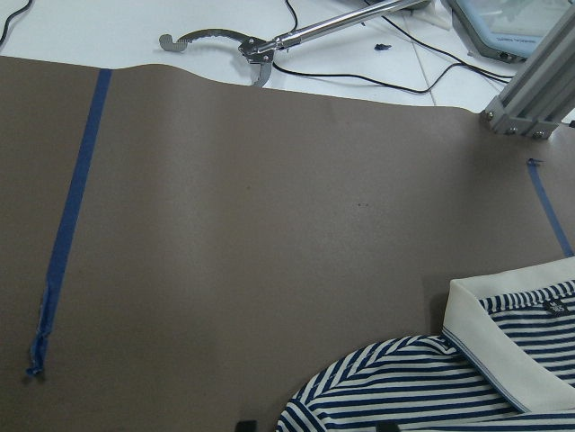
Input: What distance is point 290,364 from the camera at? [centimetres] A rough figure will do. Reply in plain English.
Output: In this image, the depth of point 290,364 is roughly 26 centimetres.
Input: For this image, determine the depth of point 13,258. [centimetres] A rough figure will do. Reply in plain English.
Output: Relative to the camera, point 13,258 sits at a depth of 26 centimetres.
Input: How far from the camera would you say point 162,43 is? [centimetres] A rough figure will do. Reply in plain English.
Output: The range from the camera to point 162,43 is 53 centimetres.
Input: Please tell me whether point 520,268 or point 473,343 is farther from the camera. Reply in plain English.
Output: Ranking point 520,268 and point 473,343 by depth, the farther comes out as point 520,268.
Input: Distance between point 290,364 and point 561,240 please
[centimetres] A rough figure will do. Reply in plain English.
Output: The 3D distance between point 290,364 and point 561,240 comes to 27 centimetres.
